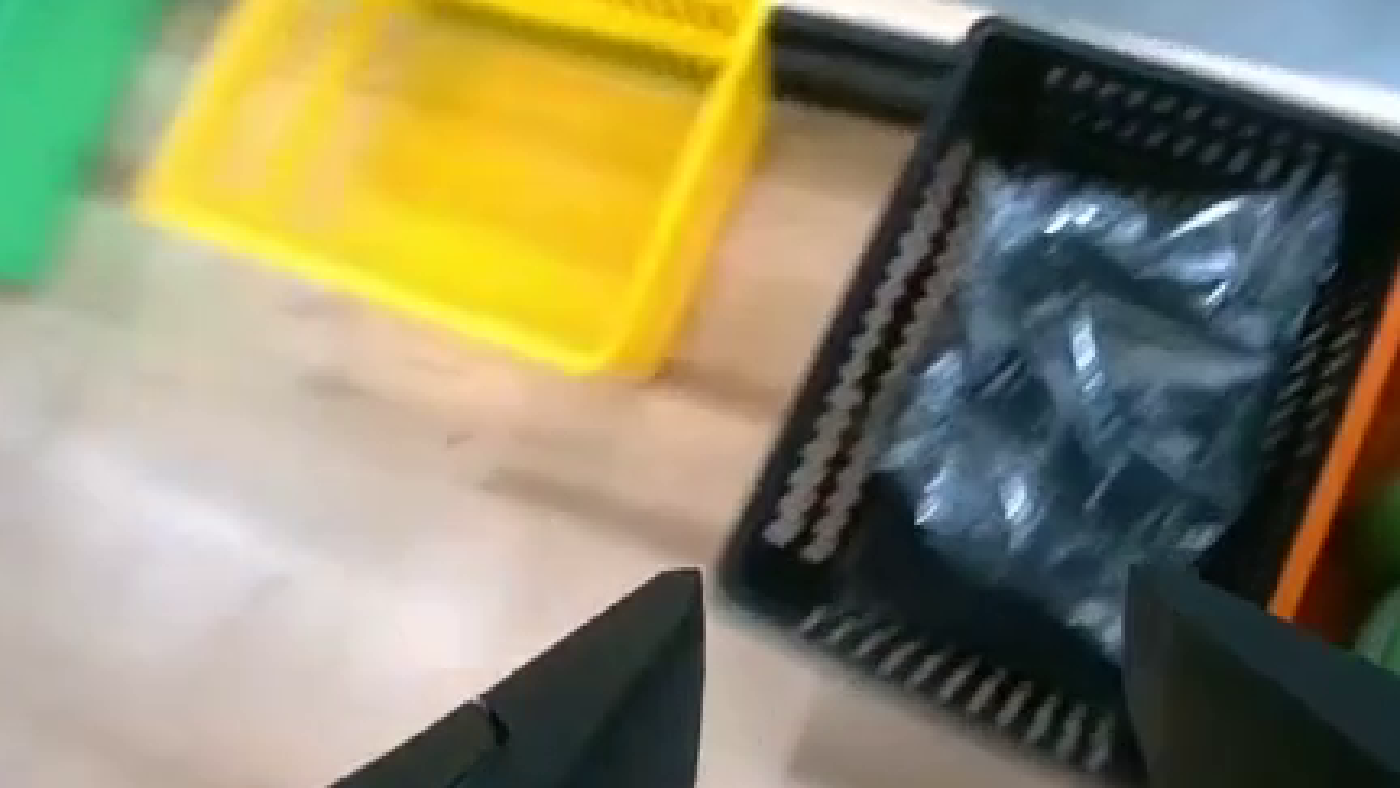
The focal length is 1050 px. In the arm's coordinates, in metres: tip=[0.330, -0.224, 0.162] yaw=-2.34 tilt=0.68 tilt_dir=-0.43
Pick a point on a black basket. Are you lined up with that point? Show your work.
Black basket: at (1051, 102)
Spot straight below the gripper: (1034, 666)
Gap right in the image ≈ 0.012 m
Gap up in the image ≈ 0.134 m
Image right, in the arm's axes = (cos(yaw), sin(yaw)) = (cos(-2.34), sin(-2.34)) = (-0.696, -0.718)
Image up, in the arm's axes = (-sin(yaw), cos(yaw)) = (0.718, -0.696)
Move = gap right × image right + gap up × image up = 0.012 × (-0.696, -0.718) + 0.134 × (0.718, -0.696) = (0.088, -0.102) m
Target = tip + move = (0.330, -0.224) + (0.088, -0.102) = (0.418, -0.326) m
Length of the move = √(0.088² + (-0.102)²) = 0.135 m
Lined up (within 0.02 m)? 0.135 ≥ 0.02, so no
